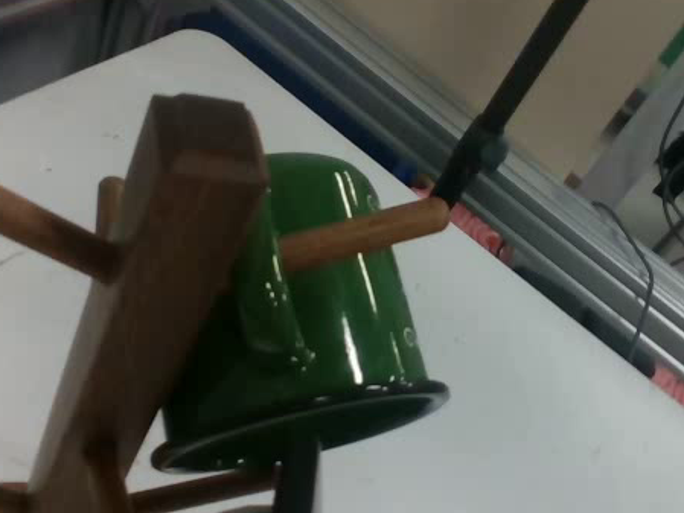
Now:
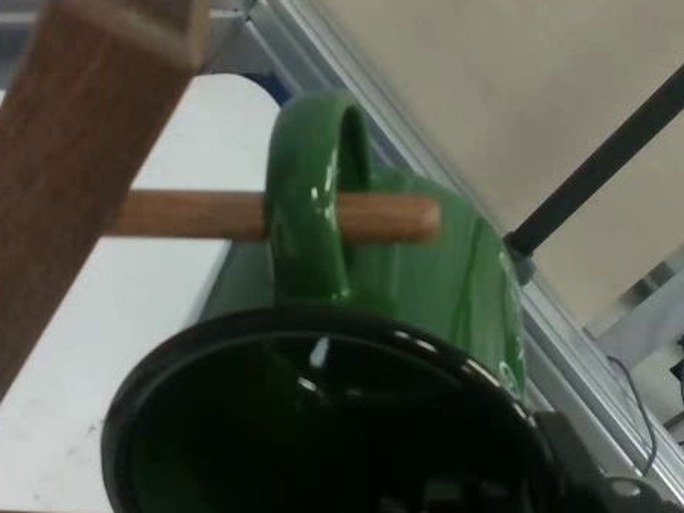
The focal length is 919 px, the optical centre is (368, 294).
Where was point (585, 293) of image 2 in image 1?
[559, 149]
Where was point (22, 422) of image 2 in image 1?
hidden
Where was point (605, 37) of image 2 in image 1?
out of view
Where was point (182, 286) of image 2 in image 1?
hidden
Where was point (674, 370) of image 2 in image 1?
[657, 192]
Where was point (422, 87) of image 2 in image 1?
out of view
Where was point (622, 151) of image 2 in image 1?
[565, 16]
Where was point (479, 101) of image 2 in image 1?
out of view
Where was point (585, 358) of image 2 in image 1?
[572, 210]
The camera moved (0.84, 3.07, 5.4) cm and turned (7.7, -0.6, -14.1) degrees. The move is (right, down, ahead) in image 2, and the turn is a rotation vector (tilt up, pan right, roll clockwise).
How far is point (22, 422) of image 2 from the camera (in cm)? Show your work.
Match in image 1: hidden, so can't triangulate
Depth by eye ~ 45.0 cm
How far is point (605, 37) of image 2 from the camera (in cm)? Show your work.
Match in image 1: out of view, so can't triangulate
Depth by eye ~ 80.8 cm
